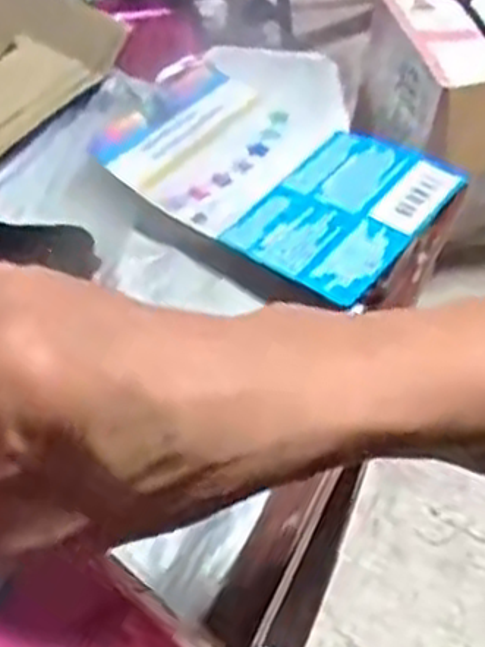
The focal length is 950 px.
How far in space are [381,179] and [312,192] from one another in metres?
0.039

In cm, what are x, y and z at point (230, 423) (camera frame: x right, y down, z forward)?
(-0.3, 2.5, 23.8)

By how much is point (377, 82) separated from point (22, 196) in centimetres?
95.3

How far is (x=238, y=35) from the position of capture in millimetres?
1753

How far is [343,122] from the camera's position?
5.338 feet

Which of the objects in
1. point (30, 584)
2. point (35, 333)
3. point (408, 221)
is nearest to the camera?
point (35, 333)

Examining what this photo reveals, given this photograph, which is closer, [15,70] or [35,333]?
[35,333]

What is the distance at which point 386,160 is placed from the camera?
21.62 inches

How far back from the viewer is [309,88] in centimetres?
160.6

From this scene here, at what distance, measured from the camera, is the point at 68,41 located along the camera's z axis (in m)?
0.647

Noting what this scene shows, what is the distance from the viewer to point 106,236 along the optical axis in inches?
20.67

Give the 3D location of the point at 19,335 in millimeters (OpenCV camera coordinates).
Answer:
(-51, 3, 215)

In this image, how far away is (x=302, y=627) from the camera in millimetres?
947

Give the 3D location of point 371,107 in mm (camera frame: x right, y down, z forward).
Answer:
(182, -308, 1444)

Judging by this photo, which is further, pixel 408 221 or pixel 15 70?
pixel 15 70

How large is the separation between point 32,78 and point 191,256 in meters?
0.163

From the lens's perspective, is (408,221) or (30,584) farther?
(408,221)

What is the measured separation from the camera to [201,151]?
1.803 ft

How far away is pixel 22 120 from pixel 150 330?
36.7cm

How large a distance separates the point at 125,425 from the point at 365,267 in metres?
0.297

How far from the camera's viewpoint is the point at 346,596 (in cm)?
114.7

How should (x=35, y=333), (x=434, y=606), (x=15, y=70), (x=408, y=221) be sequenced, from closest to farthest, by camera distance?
(x=35, y=333) < (x=408, y=221) < (x=15, y=70) < (x=434, y=606)

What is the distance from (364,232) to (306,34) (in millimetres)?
1287
